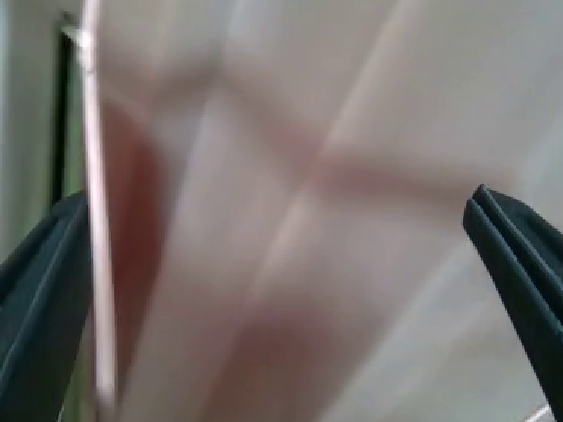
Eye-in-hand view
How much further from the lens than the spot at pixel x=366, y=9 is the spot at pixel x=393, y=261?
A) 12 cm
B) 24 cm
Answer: A)
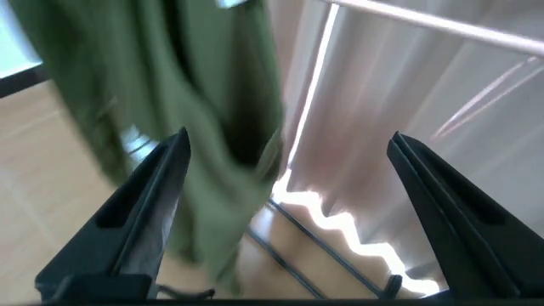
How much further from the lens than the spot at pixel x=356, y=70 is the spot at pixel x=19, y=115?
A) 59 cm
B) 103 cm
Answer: A)
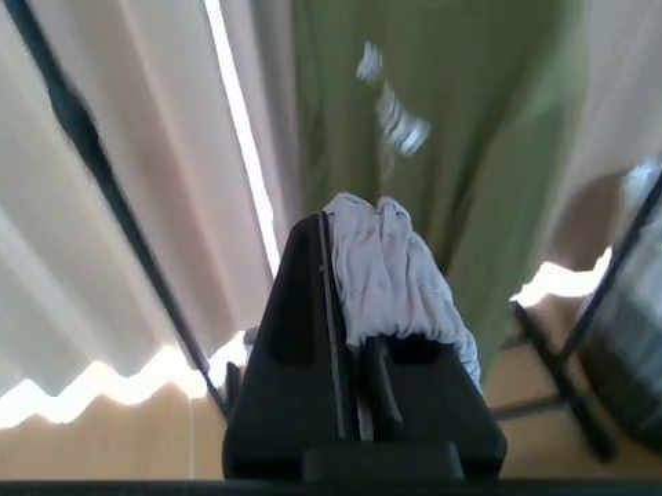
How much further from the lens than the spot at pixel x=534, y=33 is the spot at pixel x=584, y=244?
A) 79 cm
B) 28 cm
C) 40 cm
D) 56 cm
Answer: A)
